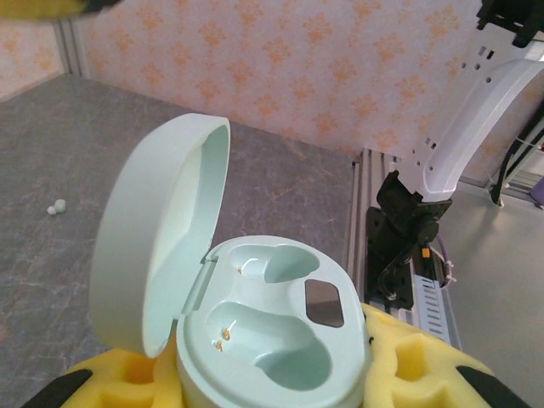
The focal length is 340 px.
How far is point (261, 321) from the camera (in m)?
0.073
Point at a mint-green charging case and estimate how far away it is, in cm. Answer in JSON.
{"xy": [252, 350], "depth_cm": 7.2}
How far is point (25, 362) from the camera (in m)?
0.336
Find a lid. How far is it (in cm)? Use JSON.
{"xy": [159, 220], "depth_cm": 5.3}
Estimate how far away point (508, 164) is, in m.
0.677
